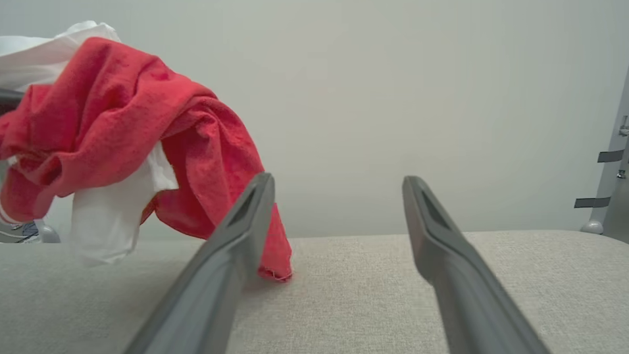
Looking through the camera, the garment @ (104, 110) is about 20 centimetres away.
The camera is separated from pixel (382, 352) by 26 centimetres.
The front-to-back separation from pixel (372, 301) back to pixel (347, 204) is 33 centimetres.
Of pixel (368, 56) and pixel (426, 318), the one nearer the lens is pixel (426, 318).
